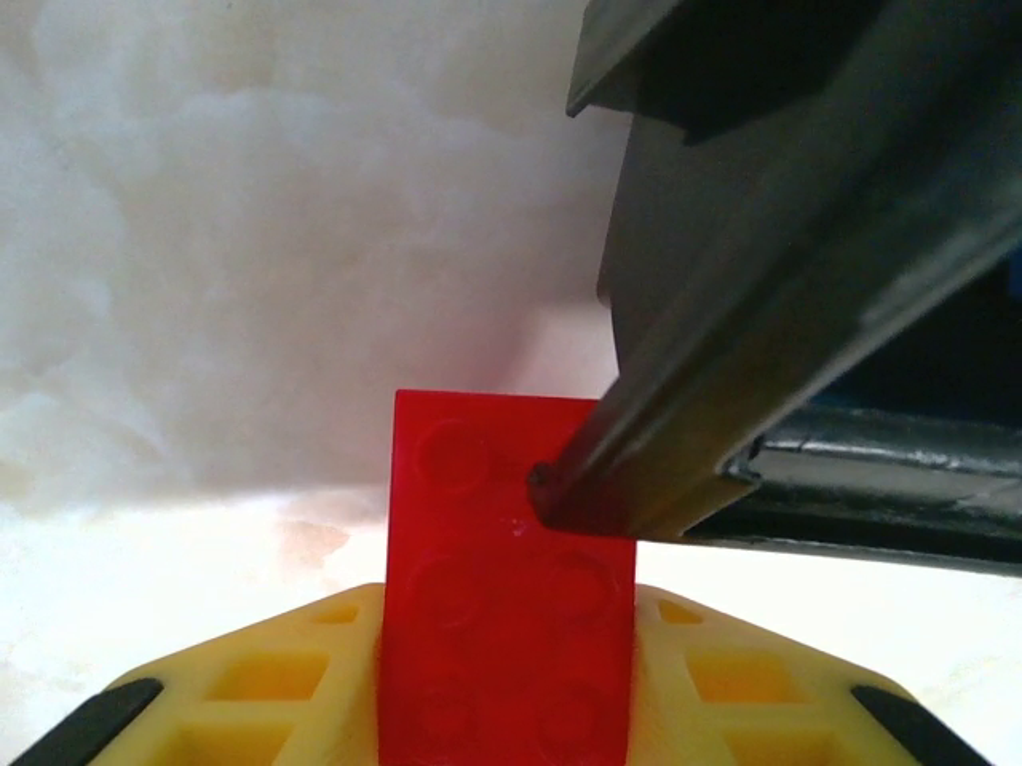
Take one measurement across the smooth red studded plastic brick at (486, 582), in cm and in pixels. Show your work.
Actual size ~ 3.0 cm
Edge pixels: (387, 577), (633, 590)
Size in pixels = sqrt((633 - 387)**2 + (590 - 577)**2) = 246 px
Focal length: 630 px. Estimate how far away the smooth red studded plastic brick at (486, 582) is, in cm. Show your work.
Depth = focal length * actual size / size in pixels = 630 * 3.0 / 246 = 7.7 cm
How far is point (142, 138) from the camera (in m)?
0.095
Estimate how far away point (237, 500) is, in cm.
11.4
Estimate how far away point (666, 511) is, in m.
0.064
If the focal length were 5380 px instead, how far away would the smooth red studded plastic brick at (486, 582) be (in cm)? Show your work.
Depth = focal length * actual size / size in pixels = 5380 * 3.0 / 246 = 65.6 cm
